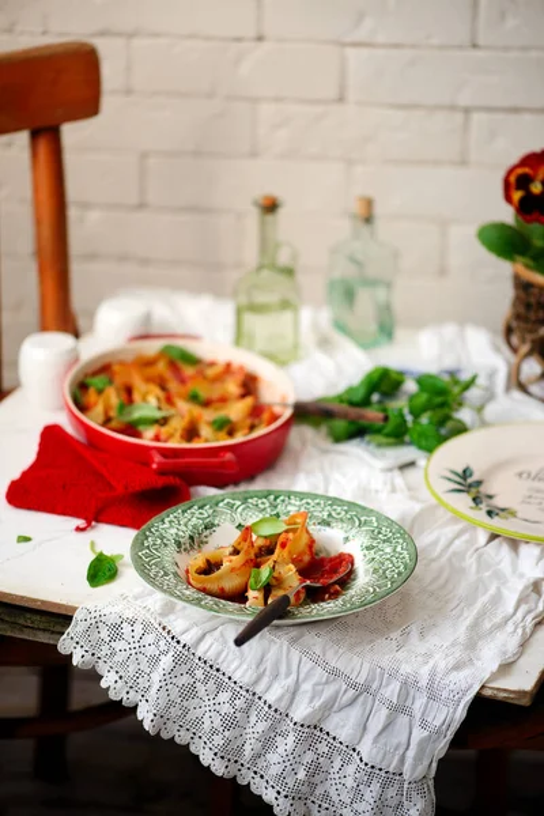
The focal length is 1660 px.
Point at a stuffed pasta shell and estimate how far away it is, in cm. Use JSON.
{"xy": [223, 567], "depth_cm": 152.7}
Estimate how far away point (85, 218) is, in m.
2.566
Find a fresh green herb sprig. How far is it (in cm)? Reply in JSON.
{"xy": [403, 410], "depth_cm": 189.2}
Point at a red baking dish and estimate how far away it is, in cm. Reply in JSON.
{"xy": [192, 456], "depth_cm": 172.8}
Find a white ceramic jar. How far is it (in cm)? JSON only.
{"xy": [46, 367], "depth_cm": 188.3}
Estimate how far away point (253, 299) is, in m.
2.064
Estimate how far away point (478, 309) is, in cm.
254.4
